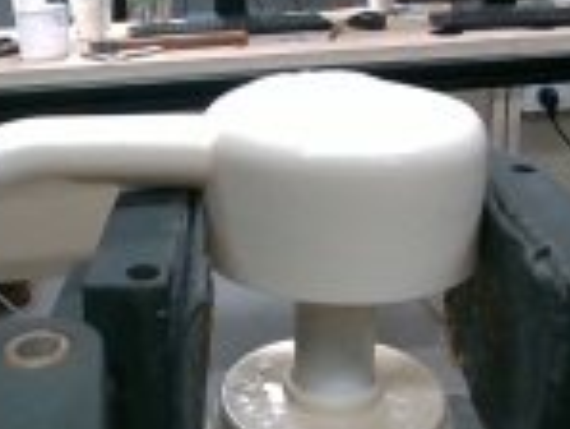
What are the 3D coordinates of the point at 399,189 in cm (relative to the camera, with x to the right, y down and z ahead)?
(1.1, -0.3, 8.4)

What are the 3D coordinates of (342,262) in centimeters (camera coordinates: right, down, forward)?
(0.6, 0.5, 8.6)

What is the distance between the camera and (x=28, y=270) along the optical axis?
156.1 centimetres

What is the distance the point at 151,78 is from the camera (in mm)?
1025

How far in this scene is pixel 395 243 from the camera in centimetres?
8.6

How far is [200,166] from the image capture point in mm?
90

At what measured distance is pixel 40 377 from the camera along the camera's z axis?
0.216 ft

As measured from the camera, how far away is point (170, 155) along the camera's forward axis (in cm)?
9.0

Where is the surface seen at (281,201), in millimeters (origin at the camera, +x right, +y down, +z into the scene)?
(0, -2, 85)

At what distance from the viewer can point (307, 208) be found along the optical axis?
0.09 meters

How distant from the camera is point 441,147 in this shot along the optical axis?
0.281 ft

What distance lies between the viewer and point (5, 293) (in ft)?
5.29
